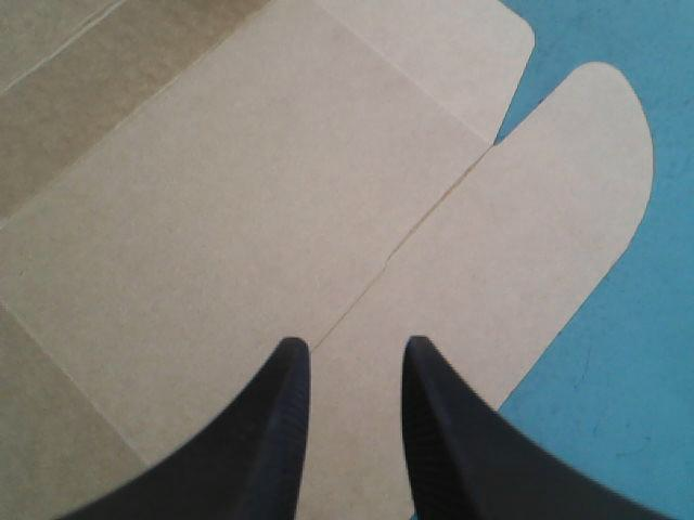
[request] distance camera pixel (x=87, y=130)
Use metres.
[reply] It's 0.349m away.
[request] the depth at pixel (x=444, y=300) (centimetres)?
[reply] It's roughly 31.3cm from the lens.
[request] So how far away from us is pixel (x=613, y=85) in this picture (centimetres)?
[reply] 36.5cm, roughly.
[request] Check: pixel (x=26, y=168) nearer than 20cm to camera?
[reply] nope
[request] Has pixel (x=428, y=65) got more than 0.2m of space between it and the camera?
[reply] yep
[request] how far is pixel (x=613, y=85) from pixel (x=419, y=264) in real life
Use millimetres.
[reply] That's roughly 187mm.
